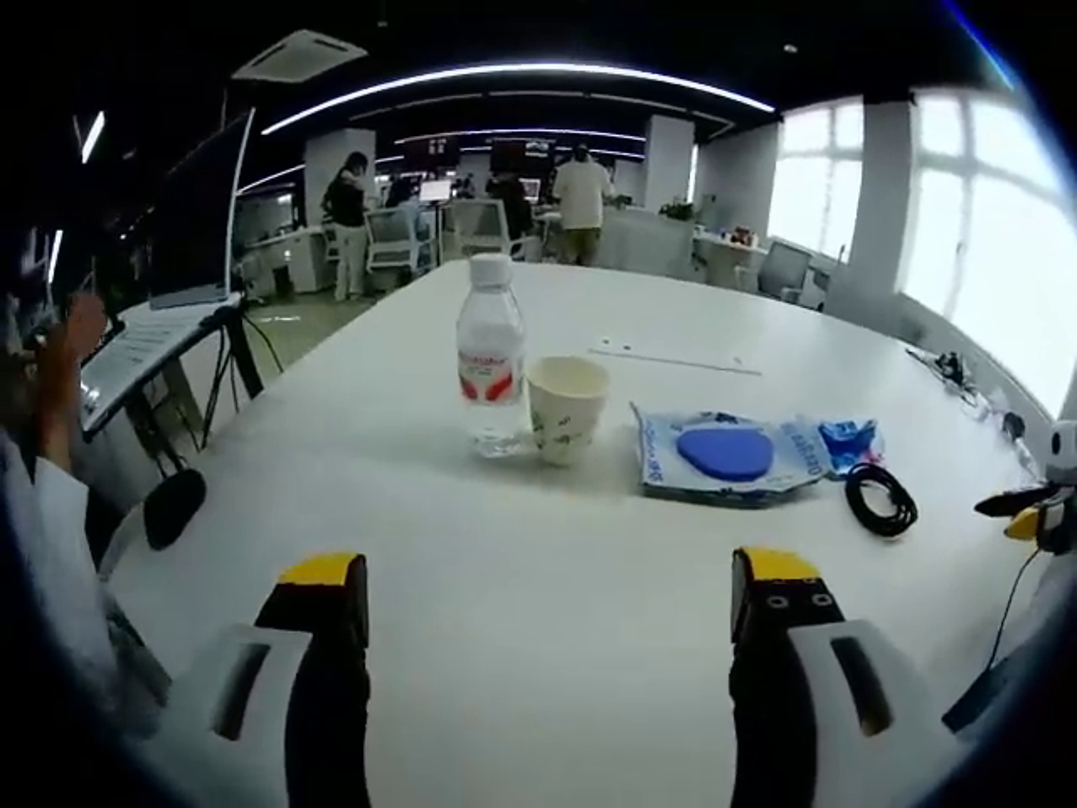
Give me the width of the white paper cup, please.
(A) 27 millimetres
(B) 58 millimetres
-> B
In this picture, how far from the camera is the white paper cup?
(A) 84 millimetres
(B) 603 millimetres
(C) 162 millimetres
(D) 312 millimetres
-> D
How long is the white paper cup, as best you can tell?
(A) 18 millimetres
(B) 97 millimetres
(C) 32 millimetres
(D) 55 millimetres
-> B
